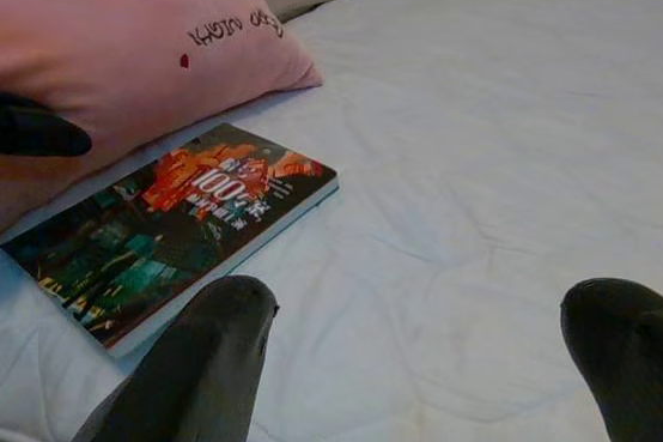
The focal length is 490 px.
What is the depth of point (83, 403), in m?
0.300
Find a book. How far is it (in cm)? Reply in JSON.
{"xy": [123, 259], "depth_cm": 33.0}
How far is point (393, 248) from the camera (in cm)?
34.7
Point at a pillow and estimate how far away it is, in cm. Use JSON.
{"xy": [134, 55], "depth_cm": 37.3}
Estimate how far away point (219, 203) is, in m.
0.366
